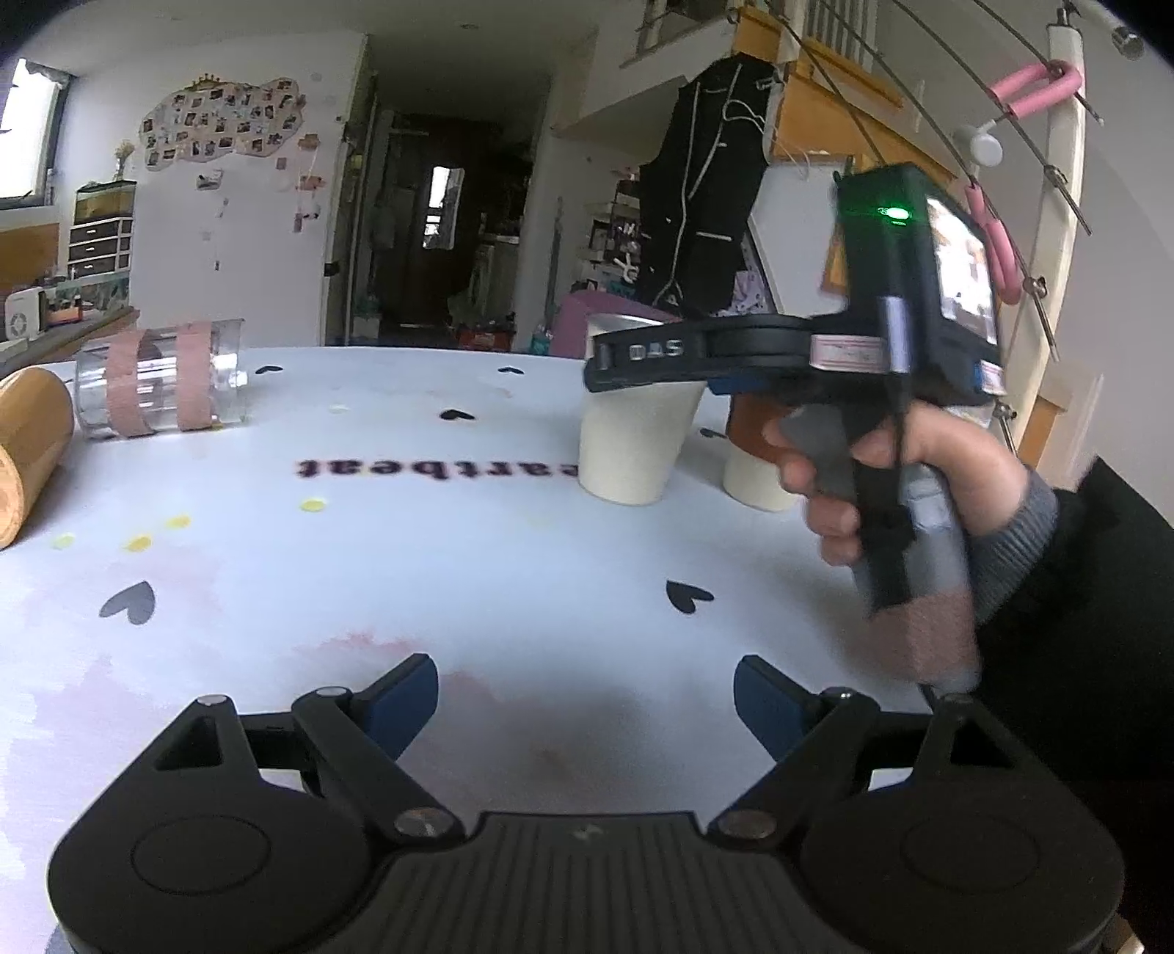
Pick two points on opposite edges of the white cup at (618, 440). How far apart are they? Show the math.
True span ≈ 5.8 cm
Endpoints: (581, 439), (682, 444)
Span in the image = √((682 - 581)² + (444 - 439)²) = 101 px
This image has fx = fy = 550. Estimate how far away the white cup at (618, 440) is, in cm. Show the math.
Distance from the camera = focal length × true span / span in the image = 550 × 5.8 / 101 = 31.6 cm
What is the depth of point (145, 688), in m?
0.133
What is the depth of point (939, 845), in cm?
4.7
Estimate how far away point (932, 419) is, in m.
0.161
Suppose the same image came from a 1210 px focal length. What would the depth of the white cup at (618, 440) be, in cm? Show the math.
Distance from the camera = focal length × true span / span in the image = 1210 × 5.8 / 101 = 69.5 cm
